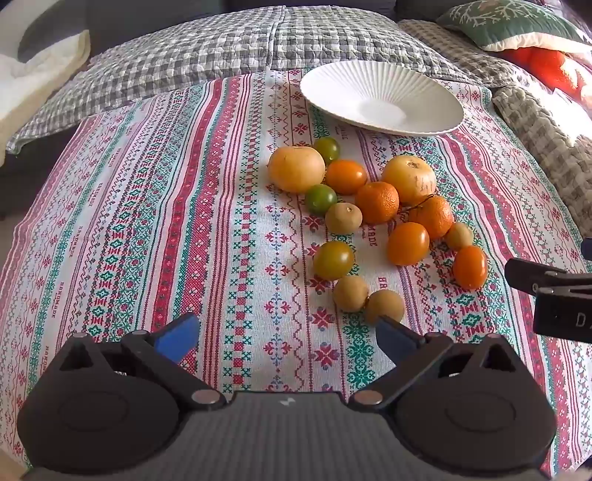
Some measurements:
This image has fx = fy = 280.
(1) The spot at 123,53 is how far from the camera?
Solution: 0.553 m
(2) The spot at 107,325 is how far from the camera?
Solution: 0.193 m
(3) The spot at 351,356 is how far from the camera?
Solution: 0.171 m
(4) The spot at 416,232 is how far from the camera?
Solution: 0.191 m
(5) The spot at 440,90 is how far from the camera?
Solution: 0.293 m
(6) The spot at 397,240 is how far from the camera?
Solution: 0.196 m
(7) Give the depth of the spot at 469,295 relative to the camera.
Solution: 0.184 m
(8) Now find how far the spot at 397,240 is from the spot at 123,53.
Solution: 0.903 m
